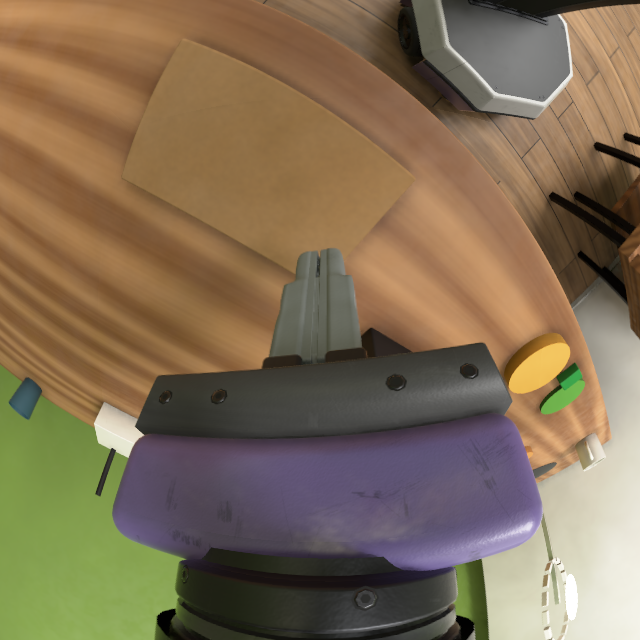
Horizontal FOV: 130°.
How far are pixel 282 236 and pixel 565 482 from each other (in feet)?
4.96

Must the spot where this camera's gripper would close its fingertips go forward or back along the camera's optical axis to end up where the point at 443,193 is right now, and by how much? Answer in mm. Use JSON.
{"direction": "forward", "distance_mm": 29}

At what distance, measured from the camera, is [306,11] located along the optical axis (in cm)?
47.4

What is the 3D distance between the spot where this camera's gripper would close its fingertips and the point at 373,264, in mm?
85

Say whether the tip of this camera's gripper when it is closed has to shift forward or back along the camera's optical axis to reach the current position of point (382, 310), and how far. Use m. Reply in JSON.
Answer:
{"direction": "forward", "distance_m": 0.102}

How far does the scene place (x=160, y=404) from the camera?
67 mm

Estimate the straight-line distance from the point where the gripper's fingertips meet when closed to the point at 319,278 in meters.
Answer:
0.03

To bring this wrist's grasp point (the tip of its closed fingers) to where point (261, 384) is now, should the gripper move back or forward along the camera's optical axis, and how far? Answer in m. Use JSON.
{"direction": "back", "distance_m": 0.084}

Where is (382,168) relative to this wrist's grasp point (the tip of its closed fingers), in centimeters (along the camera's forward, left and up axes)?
(0.5, -3.7, 6.9)

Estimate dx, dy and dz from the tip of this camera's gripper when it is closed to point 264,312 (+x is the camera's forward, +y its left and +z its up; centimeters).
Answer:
(10.6, 5.3, -1.9)

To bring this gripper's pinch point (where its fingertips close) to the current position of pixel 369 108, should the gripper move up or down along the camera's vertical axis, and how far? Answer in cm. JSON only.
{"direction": "up", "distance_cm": 11.1}

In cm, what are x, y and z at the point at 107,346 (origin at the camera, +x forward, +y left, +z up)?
(29.9, 28.0, -3.5)

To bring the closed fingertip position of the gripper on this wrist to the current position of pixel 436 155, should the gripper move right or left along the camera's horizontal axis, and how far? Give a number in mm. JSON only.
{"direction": "right", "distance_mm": 79}

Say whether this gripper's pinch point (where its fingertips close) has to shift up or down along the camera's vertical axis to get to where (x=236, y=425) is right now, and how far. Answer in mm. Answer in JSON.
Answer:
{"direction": "down", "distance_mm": 50}

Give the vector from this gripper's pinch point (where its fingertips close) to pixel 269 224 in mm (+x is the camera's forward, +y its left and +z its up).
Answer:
(32, 36, 40)

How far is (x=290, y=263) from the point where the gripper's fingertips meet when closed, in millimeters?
60

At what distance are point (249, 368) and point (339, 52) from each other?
306mm

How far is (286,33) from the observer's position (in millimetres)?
111

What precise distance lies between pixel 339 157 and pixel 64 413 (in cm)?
91.6

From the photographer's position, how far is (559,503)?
2.464ft
